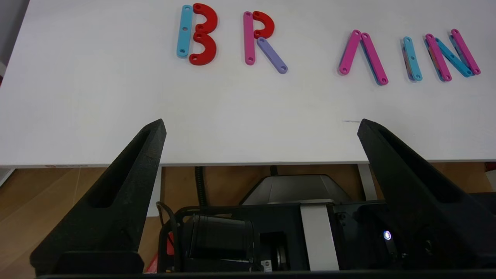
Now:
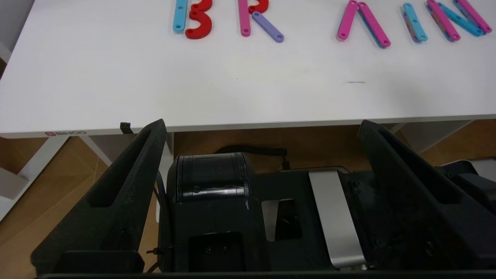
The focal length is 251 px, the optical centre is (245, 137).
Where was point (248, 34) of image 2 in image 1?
[252, 62]
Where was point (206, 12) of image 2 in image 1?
[210, 34]
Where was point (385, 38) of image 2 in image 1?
[384, 75]
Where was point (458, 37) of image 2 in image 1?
[449, 78]
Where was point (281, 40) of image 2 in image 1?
[285, 71]
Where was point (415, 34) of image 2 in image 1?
[411, 72]
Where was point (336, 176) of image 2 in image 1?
[324, 211]
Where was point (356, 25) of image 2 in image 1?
[357, 58]
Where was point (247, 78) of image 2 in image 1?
[249, 112]
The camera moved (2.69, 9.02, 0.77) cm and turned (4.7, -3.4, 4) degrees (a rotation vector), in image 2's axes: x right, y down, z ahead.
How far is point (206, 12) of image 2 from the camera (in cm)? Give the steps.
Same point in image 1: (210, 34)
Lens distortion: small
Without the rotation = (210, 34) rotated by (-4.7, 3.4, -4) degrees = (220, 60)
Parallax in y = 60 - 12 = 48 px
Pixels from centre = 60 - 137 = -77 px
Depth = (focal length * move down - pixels from centre * move ahead) / parallax = (251 * 9.02 - (-77) * 0.77) / 48 = (2264.02 - (-59.29)) / 48 = 2323.31 / 48 = 48.4 cm
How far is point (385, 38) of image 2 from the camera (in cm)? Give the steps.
Same point in image 1: (384, 75)
Lens distortion: small
Without the rotation = (384, 75) rotated by (-4.7, 3.4, -4) degrees = (397, 85)
Parallax in y = 85 - 38 = 47 px
Pixels from centre = 85 - 137 = -52 px
Depth = (focal length * move down - pixels from centre * move ahead) / parallax = (251 * 9.02 - (-52) * 0.77) / 47 = (2264.02 - (-40.04)) / 47 = 2304.06 / 47 = 49.0 cm
